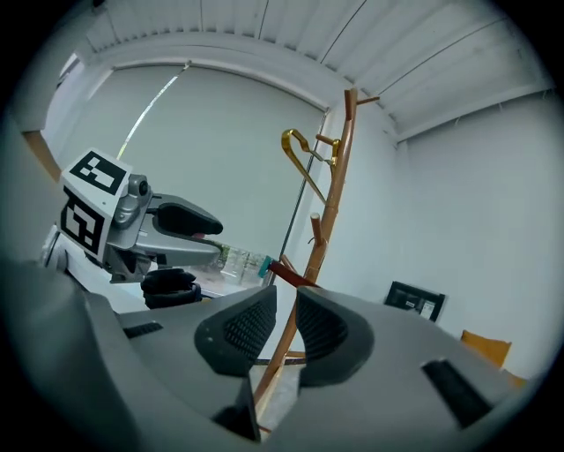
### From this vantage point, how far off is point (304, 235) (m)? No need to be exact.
0.90m or so.

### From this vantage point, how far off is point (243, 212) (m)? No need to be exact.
1.02m or so.

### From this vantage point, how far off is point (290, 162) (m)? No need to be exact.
1.13m or so.

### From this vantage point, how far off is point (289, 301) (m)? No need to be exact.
0.86m or so.

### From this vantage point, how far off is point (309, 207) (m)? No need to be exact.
0.93m or so.

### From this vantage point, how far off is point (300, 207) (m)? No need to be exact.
1.12m or so.

